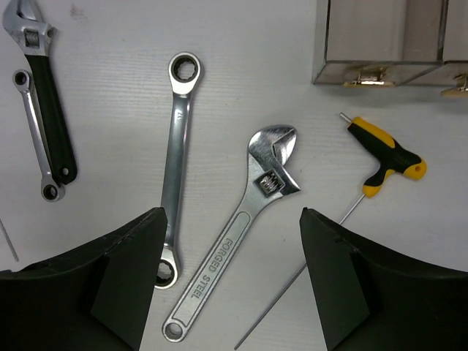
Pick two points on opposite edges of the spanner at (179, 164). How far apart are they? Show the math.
Real size ≈ 22.5 cm
Opposite edges: (172, 285), (186, 52)
Apparent size = sqrt((186 - 172)^2 + (285 - 52)^2) = 233 px
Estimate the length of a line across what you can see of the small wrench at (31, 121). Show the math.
Real size ≈ 13.7 cm
Opposite edges: (17, 71), (55, 200)
Apparent size = sqrt((55 - 17)^2 + (200 - 71)^2) = 134 px
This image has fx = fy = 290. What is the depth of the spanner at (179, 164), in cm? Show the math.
Depth = focal length * real size / apparent size = 290 * 22.5 / 233 = 28.0 cm
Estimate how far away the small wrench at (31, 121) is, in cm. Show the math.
Depth = focal length * real size / apparent size = 290 * 13.7 / 134 = 29.6 cm
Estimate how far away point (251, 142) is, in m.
0.265
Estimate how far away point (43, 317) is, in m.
0.058
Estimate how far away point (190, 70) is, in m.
0.276
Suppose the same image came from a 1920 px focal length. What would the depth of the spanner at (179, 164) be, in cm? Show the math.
Depth = focal length * real size / apparent size = 1920 * 22.5 / 233 = 185.4 cm
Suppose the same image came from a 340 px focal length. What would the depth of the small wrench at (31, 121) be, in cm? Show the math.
Depth = focal length * real size / apparent size = 340 * 13.7 / 134 = 34.8 cm
